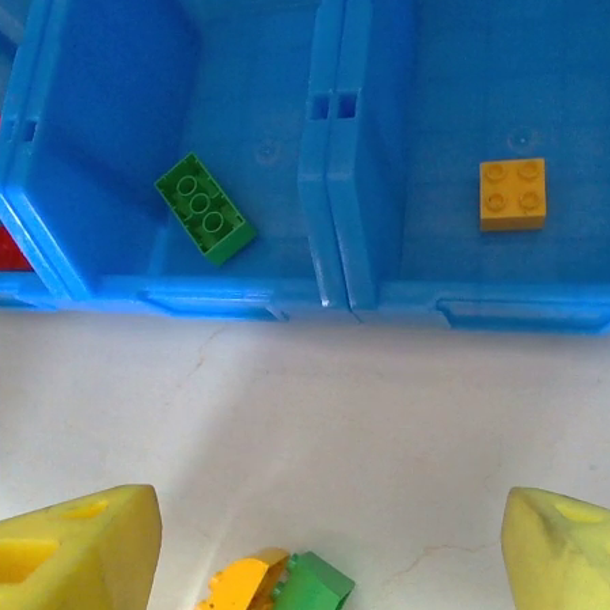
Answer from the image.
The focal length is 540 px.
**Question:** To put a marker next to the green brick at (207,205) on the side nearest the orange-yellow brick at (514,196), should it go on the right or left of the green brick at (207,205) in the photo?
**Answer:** right

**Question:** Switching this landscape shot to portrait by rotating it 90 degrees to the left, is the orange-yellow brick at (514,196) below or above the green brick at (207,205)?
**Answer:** above

